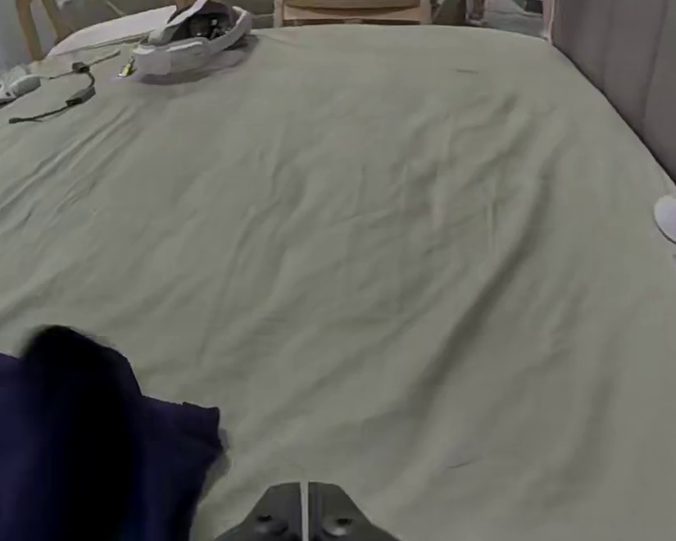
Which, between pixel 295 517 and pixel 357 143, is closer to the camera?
pixel 295 517

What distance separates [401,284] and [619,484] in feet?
0.740

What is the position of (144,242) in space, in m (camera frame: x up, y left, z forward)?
(0.029, 0.189, 0.430)

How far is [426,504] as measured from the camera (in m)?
0.252

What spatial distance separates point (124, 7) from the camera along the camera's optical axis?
1869mm

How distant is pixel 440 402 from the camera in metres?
0.303

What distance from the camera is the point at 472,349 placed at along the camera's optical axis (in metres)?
0.333

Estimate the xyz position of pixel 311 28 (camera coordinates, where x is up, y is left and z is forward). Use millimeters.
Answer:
(555, 53, 978)

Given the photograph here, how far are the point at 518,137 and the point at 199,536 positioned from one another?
56.1cm

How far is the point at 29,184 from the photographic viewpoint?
0.529m

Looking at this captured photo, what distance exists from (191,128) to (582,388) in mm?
560

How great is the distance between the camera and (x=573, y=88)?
0.705 metres

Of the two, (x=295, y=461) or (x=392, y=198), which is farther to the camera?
(x=392, y=198)

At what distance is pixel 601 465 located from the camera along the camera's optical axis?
25.9cm

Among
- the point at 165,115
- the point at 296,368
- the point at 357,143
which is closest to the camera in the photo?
the point at 296,368

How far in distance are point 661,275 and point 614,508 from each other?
24.2 cm

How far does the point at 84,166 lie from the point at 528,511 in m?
0.614

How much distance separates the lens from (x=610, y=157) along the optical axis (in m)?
0.535

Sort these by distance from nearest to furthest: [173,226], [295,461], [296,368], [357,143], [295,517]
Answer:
[295,517]
[295,461]
[296,368]
[173,226]
[357,143]

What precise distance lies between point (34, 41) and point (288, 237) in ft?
4.480

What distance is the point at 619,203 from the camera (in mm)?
461

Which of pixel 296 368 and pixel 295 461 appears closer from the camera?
pixel 295 461

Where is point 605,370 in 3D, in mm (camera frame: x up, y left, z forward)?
(-73, -203, 312)
